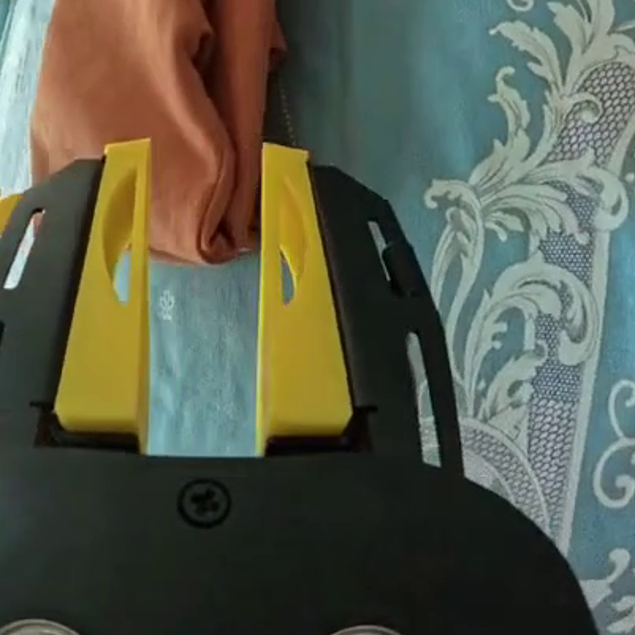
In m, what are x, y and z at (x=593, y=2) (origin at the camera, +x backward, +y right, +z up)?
(-0.142, 0.130, 0.117)

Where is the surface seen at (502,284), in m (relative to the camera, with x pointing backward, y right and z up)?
(-0.186, 0.079, 0.010)

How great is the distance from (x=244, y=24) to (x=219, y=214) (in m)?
0.11

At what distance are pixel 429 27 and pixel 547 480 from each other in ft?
0.70

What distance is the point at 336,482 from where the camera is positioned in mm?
60

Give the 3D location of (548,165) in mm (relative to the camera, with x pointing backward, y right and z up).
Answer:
(-169, 99, 54)

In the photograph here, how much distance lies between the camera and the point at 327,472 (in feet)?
0.20

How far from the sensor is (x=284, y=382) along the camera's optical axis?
74mm

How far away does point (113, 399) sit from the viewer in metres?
0.07

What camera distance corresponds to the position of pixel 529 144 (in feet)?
0.56

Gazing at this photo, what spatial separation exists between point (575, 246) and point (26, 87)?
34.99 inches

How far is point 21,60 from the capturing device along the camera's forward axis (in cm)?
66.6

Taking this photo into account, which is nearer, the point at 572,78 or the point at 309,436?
the point at 309,436

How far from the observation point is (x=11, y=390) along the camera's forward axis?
61mm

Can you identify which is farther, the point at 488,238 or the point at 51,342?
the point at 488,238

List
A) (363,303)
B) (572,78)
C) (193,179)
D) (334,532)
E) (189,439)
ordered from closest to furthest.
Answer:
(334,532), (363,303), (572,78), (193,179), (189,439)

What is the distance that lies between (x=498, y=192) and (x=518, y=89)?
4.6 centimetres

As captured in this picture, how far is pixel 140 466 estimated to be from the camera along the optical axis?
5.5 centimetres

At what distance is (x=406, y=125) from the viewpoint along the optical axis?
206mm

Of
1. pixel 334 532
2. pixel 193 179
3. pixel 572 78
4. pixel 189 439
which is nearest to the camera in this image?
pixel 334 532

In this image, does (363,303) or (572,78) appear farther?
(572,78)

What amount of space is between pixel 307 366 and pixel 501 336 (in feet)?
0.45

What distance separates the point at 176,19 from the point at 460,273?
0.20m
